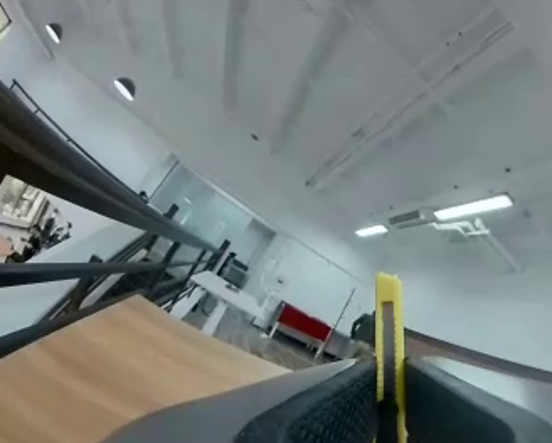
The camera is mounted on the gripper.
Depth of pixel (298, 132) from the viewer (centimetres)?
about 434.3 cm
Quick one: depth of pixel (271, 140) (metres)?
about 5.169 m
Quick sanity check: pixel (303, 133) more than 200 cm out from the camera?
yep
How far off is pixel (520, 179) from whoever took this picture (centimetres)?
about 184.9 cm
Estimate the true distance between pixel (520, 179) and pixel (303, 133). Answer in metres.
about 3.344 m
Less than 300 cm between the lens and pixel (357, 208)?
nope
